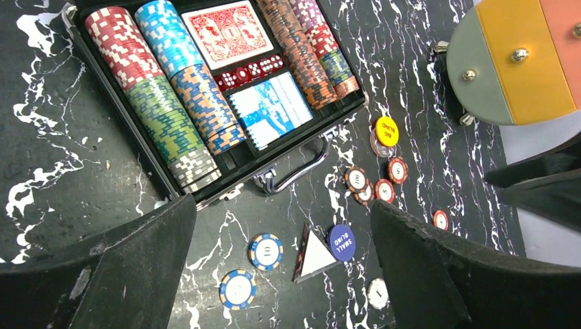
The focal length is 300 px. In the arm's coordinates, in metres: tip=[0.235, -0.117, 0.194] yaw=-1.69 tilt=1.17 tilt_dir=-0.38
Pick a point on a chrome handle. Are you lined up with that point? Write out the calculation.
Chrome handle: pixel (263, 178)
Going straight down, the gripper lands at: (189, 218)
Error right in the image ≈ 0.066 m
Error up in the image ≈ 0.042 m
Image right, in the arm's axes = (cos(yaw), sin(yaw)) = (cos(-1.69), sin(-1.69)) = (-0.119, -0.993)
Image up, in the arm's axes = (-sin(yaw), cos(yaw)) = (0.993, -0.119)
Move = error right · image right + error up · image up = 0.066 · (-0.119, -0.993) + 0.042 · (0.993, -0.119) = (0.034, -0.071) m
Target = tip + move = (0.235, -0.117) + (0.034, -0.071) = (0.269, -0.188) m
Distance to move = √(0.034² + (-0.071)²) = 0.079 m
Lined up (within 0.02 m)? 0.079 ≥ 0.02, so no
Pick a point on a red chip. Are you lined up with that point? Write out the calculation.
Red chip: pixel (398, 167)
Going straight down, the gripper lands at: (189, 218)
Error right in the image ≈ 0.312 m
Error up in the image ≈ 0.086 m
Image right, in the arm's axes = (cos(yaw), sin(yaw)) = (cos(-1.69), sin(-1.69)) = (-0.119, -0.993)
Image up, in the arm's axes = (-sin(yaw), cos(yaw)) = (0.993, -0.119)
Move = error right · image right + error up · image up = 0.312 · (-0.119, -0.993) + 0.086 · (0.993, -0.119) = (0.048, -0.320) m
Target = tip + move = (0.235, -0.117) + (0.048, -0.320) = (0.283, -0.437) m
Distance to move = √(0.048² + (-0.320)²) = 0.324 m
Lined up (within 0.02 m)? 0.324 ≥ 0.02, so no
